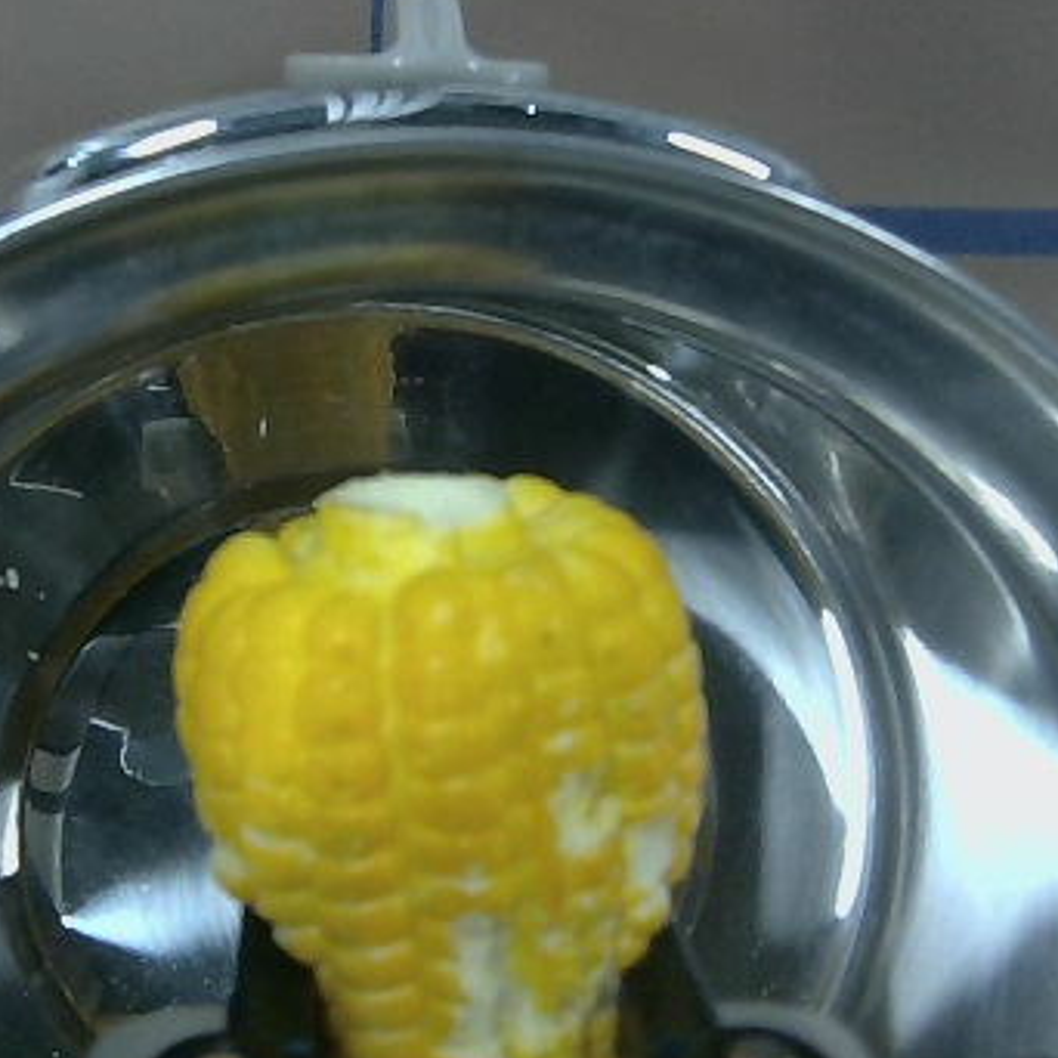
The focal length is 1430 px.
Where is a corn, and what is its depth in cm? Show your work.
Pixel: (437, 682)
Opposite edges: (205, 821), (697, 821)
Span in pixels = 697 - 205 = 492 px
Physical span ~ 4.8 cm
Distance from the camera = focal length * physical span / span in pixels = 1430 * 4.8 / 492 = 14.0 cm
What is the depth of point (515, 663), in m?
0.128
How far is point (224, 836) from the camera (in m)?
0.135
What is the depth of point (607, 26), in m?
0.293
